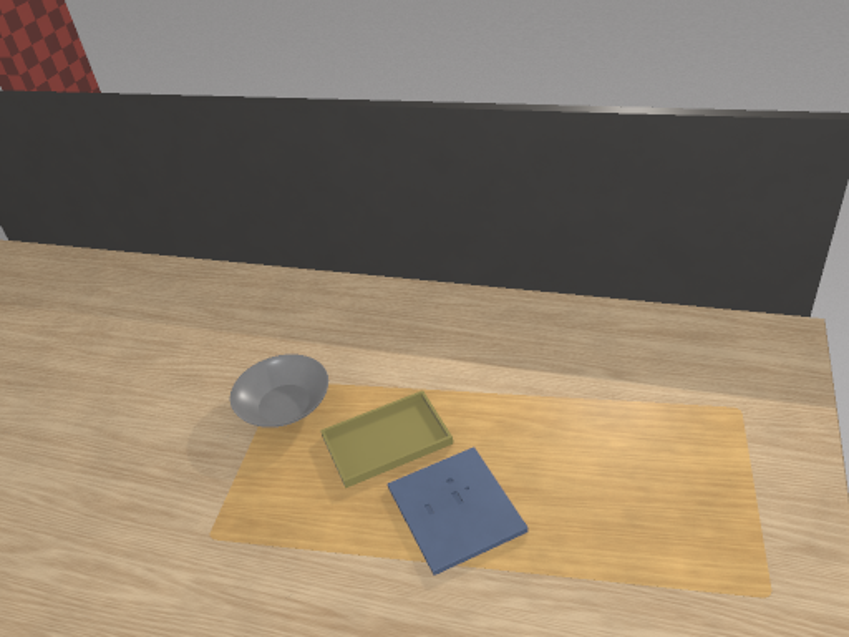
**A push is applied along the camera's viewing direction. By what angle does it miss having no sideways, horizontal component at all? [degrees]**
50 deg

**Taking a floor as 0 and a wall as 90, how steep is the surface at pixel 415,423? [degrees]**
0 deg

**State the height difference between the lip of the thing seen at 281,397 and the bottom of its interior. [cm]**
2.7cm

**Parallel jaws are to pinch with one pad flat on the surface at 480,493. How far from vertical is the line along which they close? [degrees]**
0 deg

